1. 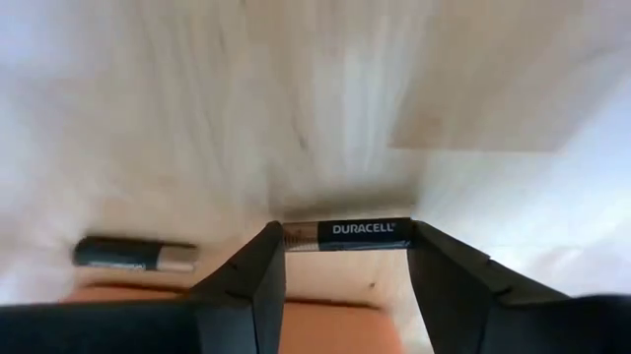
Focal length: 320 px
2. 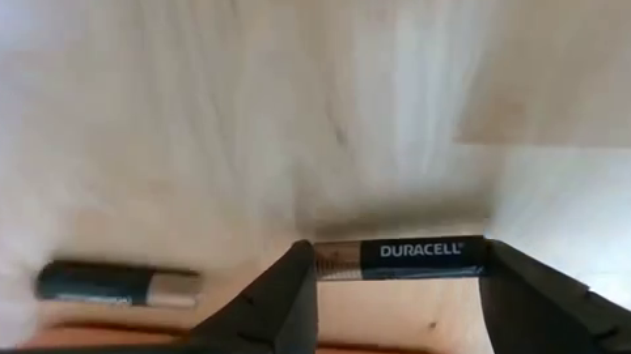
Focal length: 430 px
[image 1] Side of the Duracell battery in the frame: left.
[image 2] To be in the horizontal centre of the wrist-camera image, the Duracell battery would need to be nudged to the right.
